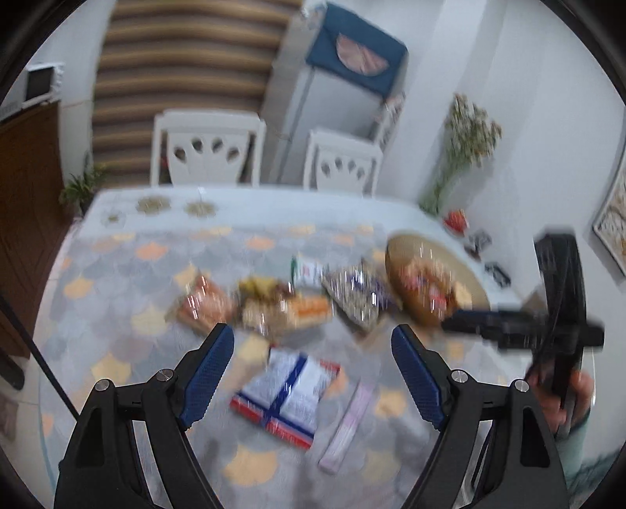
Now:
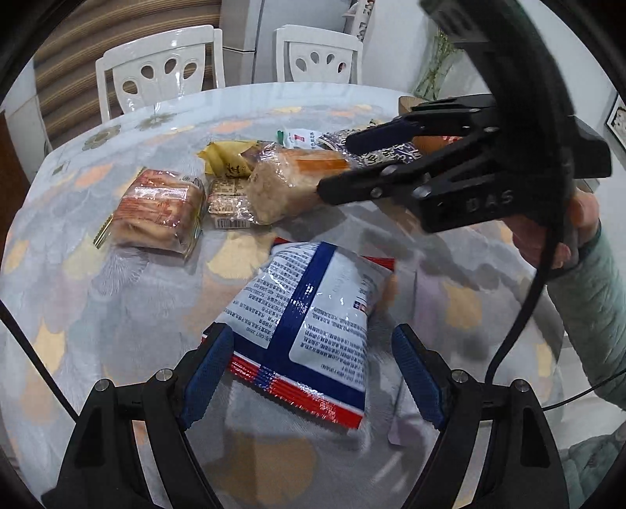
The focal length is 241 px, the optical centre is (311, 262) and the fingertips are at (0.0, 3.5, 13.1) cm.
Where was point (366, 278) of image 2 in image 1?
[322, 379]
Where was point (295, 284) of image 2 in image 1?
[286, 376]
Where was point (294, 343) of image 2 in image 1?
[282, 407]
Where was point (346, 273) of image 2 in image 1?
[312, 374]
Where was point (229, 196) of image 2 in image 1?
[255, 313]
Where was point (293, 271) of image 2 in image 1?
[286, 369]
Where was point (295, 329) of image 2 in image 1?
[284, 399]
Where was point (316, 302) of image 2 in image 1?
[295, 386]
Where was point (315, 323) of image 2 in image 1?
[294, 397]
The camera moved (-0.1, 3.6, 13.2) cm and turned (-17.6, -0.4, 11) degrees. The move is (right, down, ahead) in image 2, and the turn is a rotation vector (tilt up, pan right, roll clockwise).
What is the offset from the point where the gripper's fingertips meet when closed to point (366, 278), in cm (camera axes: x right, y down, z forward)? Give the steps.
In image 1: (322, 379)
Lens distortion: too large to triangulate
Depth by eye ~ 13.9 cm
Right of the camera = (x - centre x) * depth / focal length = (366 - 311) * 13.9 / 241 = 3.2 cm
Down from the camera = (y - centre y) * depth / focal length = (278 - 262) * 13.9 / 241 = 0.9 cm
From the fingertips = (right, down, depth) - fingertips = (3.2, 0.9, 13.9) - (0.0, 3.5, 13.1) = (3.2, -2.6, 0.8) cm
Is that point where the fingertips would close? no
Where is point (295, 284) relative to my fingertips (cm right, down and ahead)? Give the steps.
In image 1: (286, 376)
Lens distortion: too large to triangulate
Depth by eye ~ 12.3 cm
Right of the camera = (x - centre x) * depth / focal length = (295 - 311) * 12.3 / 241 = -0.8 cm
Down from the camera = (y - centre y) * depth / focal length = (284 - 262) * 12.3 / 241 = 1.1 cm
From the fingertips = (right, down, depth) - fingertips = (-0.8, 1.1, 12.3) - (0.0, 3.5, 13.1) = (-0.8, -2.4, -0.8) cm
Is that point where the fingertips would close? no
